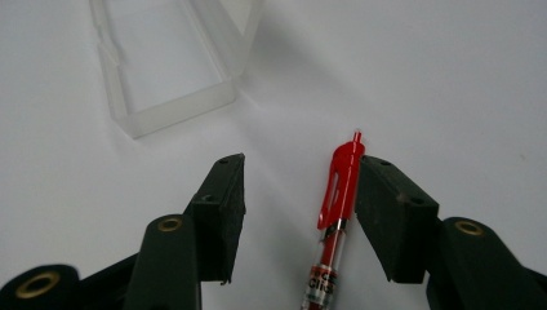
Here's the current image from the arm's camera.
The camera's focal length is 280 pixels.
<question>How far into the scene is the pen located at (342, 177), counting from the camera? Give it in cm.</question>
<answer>14.1 cm.</answer>
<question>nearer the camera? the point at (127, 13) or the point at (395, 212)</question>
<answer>The point at (395, 212) is nearer.</answer>
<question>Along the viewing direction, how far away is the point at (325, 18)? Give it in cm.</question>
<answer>Its depth is about 22.2 cm.</answer>
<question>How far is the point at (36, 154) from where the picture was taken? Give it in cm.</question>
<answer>Somewhere near 17.1 cm.</answer>
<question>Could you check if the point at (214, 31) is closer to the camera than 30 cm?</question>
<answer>Yes</answer>
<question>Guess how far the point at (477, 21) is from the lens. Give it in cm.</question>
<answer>About 21.1 cm.</answer>
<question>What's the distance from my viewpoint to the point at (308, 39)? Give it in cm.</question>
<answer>The camera is 21.0 cm from the point at (308, 39).</answer>
